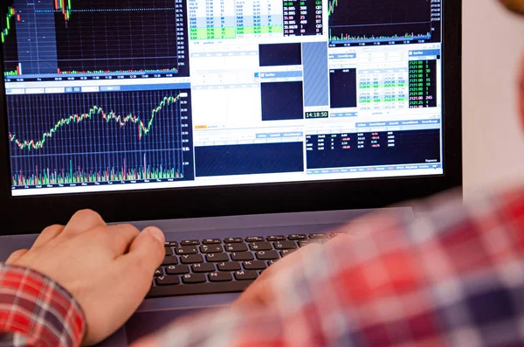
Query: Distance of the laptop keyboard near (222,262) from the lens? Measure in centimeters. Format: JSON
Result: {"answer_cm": 69.0}
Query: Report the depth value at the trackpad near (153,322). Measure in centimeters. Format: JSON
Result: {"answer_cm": 62.2}
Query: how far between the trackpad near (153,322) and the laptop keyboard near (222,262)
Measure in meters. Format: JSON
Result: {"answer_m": 0.088}
